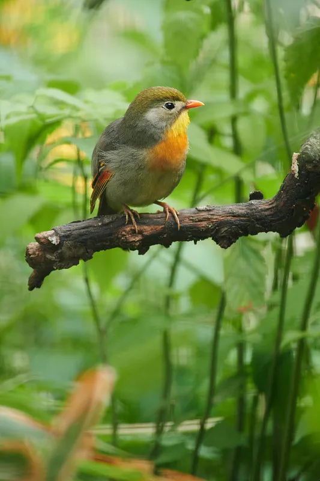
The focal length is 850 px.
Tell me: the spot at pixel 250,208 or the thin plant stem at 166,338, which is nearer the camera?

the spot at pixel 250,208

Estimate how far the bird at 141,154 lies from the thin plant stem at 166,338 in the physical scene.

15.5 centimetres

Distance of the bird at 141,154 from the lens?

61.8 centimetres

depth from camera for the spot at pixel 137,130

62.6 centimetres

Range to the spot at pixel 137,183?

62.0 centimetres

Quick one: depth of the spot at pixel 259,365?

65.7 centimetres

What distance is there between the spot at pixel 259,365 and the spot at pixel 137,183?

17.1 centimetres

